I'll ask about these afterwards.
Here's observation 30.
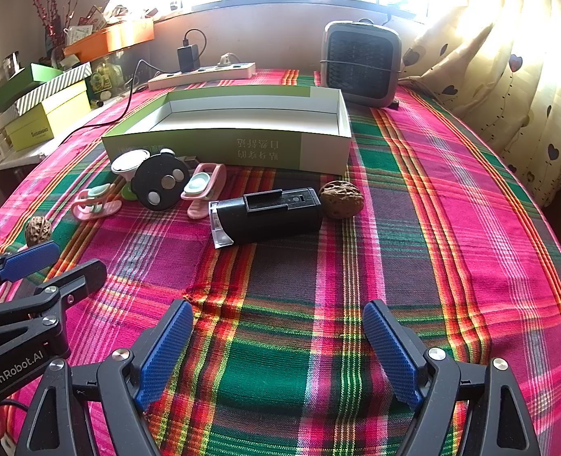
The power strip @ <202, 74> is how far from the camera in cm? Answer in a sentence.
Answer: The power strip @ <202, 74> sits 45.5 centimetres from the camera.
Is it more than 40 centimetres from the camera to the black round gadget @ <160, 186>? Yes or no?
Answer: No
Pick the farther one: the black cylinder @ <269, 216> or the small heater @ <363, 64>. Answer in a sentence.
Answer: Of the black cylinder @ <269, 216> and the small heater @ <363, 64>, the more distant from the viewpoint is the small heater.
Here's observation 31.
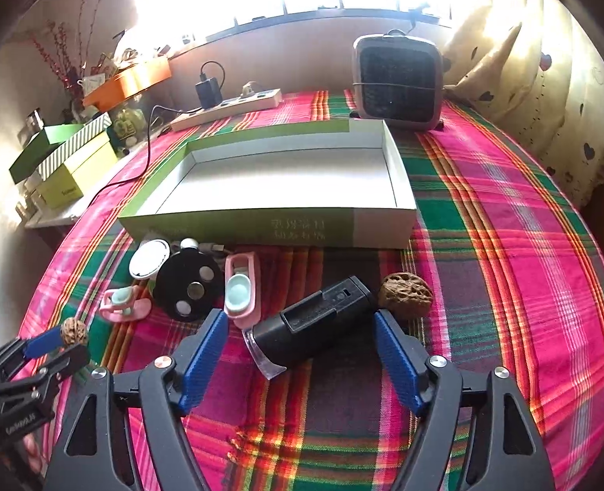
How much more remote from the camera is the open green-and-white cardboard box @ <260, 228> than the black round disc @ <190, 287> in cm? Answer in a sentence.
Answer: The offset in depth of the open green-and-white cardboard box @ <260, 228> relative to the black round disc @ <190, 287> is 2.6 centimetres.
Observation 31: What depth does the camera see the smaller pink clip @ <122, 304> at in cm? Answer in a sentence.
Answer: Relative to the camera, the smaller pink clip @ <122, 304> sits at a depth of 12.8 centimetres.
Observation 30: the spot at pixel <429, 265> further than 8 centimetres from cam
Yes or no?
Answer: Yes
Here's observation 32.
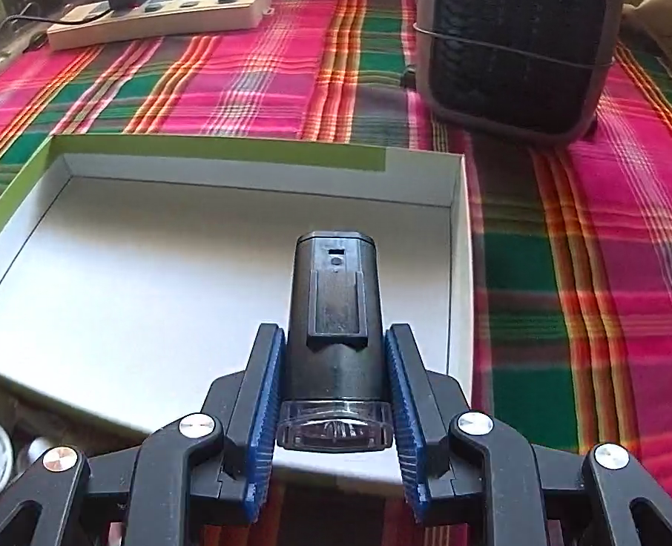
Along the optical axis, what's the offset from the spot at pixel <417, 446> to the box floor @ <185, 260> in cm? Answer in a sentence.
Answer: From the camera, the box floor @ <185, 260> is more distant than the spot at pixel <417, 446> by 13.8 centimetres.
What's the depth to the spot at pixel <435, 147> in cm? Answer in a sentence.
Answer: In camera coordinates, the spot at pixel <435, 147> has a depth of 26.2 centimetres.
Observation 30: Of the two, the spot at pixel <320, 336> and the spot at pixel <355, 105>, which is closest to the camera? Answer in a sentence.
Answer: Comparing the spot at pixel <320, 336> with the spot at pixel <355, 105>, the nearer to the camera is the spot at pixel <320, 336>.
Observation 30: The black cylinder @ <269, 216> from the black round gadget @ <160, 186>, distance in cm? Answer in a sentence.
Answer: The actual distance between the black cylinder @ <269, 216> and the black round gadget @ <160, 186> is close to 8.8 centimetres.
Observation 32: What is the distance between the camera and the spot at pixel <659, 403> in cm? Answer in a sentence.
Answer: By my estimate, the spot at pixel <659, 403> is 16.0 centimetres from the camera.
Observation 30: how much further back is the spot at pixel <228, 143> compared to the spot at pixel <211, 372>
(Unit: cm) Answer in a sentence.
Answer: The difference in camera distance, the spot at pixel <228, 143> minus the spot at pixel <211, 372>, is 9.3 centimetres.
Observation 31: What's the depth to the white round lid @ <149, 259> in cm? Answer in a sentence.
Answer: The estimated depth of the white round lid @ <149, 259> from the camera is 13.7 centimetres.
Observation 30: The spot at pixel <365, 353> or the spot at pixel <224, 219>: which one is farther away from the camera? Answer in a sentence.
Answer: Of the spot at pixel <365, 353> and the spot at pixel <224, 219>, the more distant from the viewpoint is the spot at pixel <224, 219>.
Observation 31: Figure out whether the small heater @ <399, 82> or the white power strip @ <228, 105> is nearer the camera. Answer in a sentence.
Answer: Between the white power strip @ <228, 105> and the small heater @ <399, 82>, the one more in the foreground is the small heater.
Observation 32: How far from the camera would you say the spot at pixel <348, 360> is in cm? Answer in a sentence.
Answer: The spot at pixel <348, 360> sits 10.6 centimetres from the camera.
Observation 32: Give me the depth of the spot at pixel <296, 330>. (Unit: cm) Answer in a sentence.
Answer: From the lens, the spot at pixel <296, 330> is about 11.3 centimetres away.
